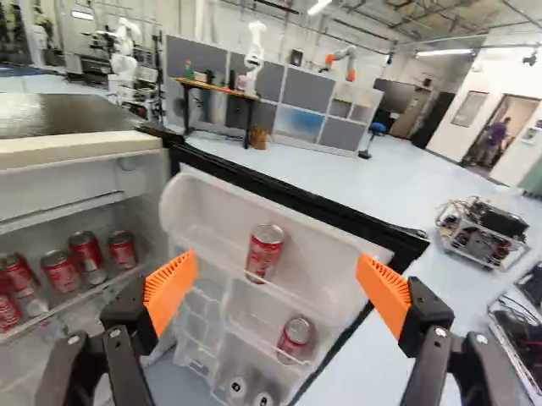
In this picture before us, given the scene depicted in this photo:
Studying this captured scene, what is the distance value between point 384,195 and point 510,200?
1.161 m

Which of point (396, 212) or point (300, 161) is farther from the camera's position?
point (300, 161)

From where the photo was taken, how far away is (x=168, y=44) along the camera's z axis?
2.594 m

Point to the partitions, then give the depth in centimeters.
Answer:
(212,62), 278.7 centimeters

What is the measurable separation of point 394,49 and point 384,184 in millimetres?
6406

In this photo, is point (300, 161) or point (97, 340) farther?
point (300, 161)

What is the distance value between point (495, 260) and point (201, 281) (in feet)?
7.878

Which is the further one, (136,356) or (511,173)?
(511,173)

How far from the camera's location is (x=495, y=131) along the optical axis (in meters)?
5.039

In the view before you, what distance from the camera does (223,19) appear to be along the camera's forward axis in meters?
5.363

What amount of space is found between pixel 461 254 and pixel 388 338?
1.433 meters

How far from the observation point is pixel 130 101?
7.379ft

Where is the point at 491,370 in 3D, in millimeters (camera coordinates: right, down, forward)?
(92, 69, 84)

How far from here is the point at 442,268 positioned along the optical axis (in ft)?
5.321

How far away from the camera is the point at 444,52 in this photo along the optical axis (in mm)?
6212

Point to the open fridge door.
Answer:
[296,196]

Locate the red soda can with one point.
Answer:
(265, 252)

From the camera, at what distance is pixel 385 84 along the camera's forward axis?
6742mm

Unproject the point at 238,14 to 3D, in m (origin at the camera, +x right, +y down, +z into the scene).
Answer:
(-1.165, -5.468, 5.454)

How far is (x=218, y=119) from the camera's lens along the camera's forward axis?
332.9 centimetres
